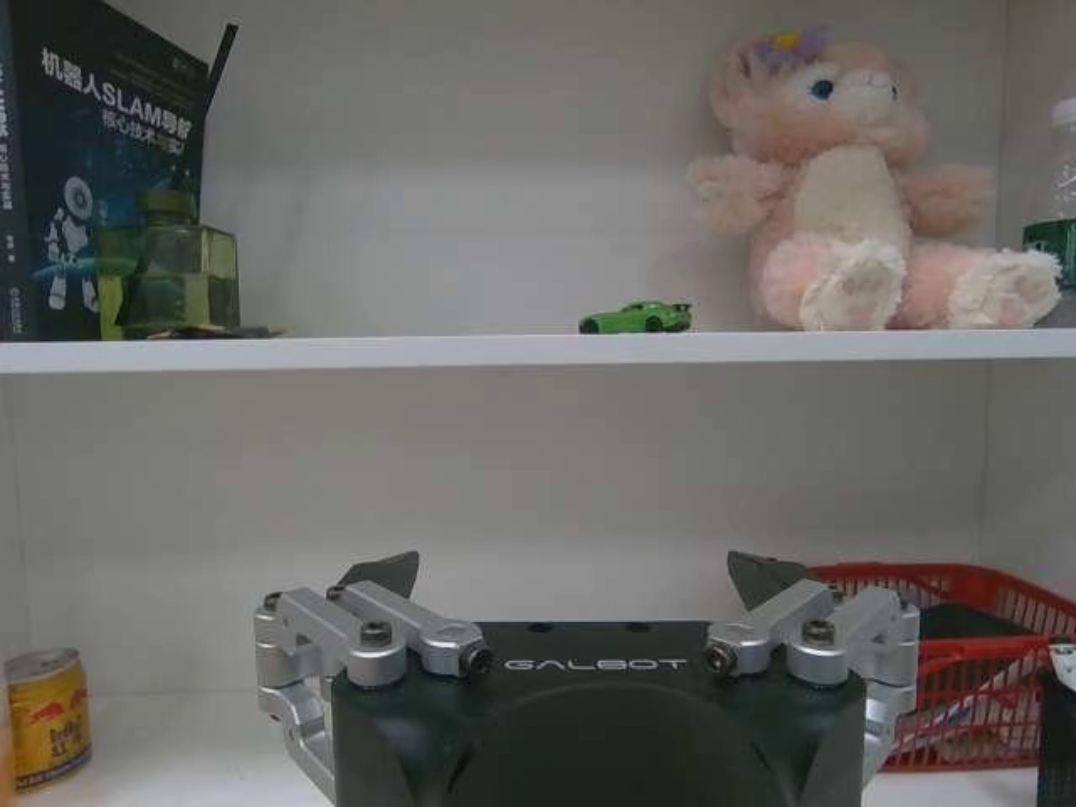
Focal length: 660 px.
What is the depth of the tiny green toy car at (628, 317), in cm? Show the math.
Actual span ≈ 7.5 cm
Endpoints: (585, 318), (691, 316)
Span in pixels = √((691 - 585)² + (318 - 316)²) = 106 px
Distance from the camera = focal length × actual span / span in pixels = 660 × 7.5 / 106 = 46.7 cm
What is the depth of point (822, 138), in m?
0.53
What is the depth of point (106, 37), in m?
0.49
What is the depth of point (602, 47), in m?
0.61
